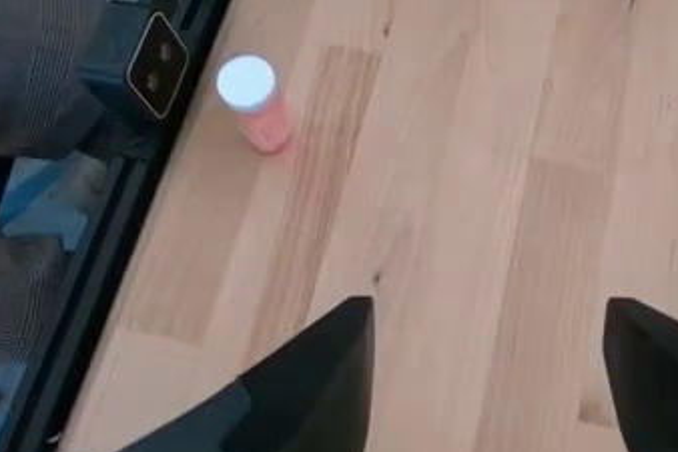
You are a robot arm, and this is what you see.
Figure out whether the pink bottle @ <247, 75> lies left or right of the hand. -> left
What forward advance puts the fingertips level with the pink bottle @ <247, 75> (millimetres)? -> 205
